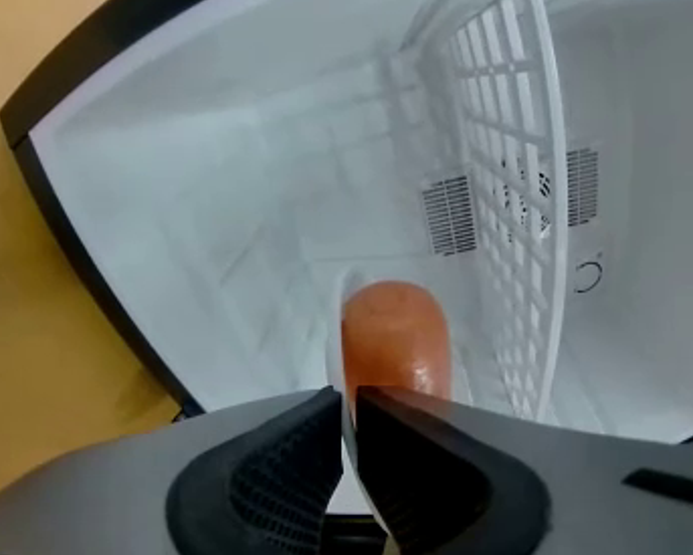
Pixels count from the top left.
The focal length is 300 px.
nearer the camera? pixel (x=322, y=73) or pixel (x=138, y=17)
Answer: pixel (x=138, y=17)
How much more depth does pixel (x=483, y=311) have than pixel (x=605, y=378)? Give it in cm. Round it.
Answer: 10 centimeters
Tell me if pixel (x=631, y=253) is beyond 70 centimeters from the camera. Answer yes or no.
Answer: no
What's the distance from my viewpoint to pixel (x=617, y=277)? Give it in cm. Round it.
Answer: 33 centimeters
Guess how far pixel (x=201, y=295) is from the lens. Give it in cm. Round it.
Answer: 19 centimeters
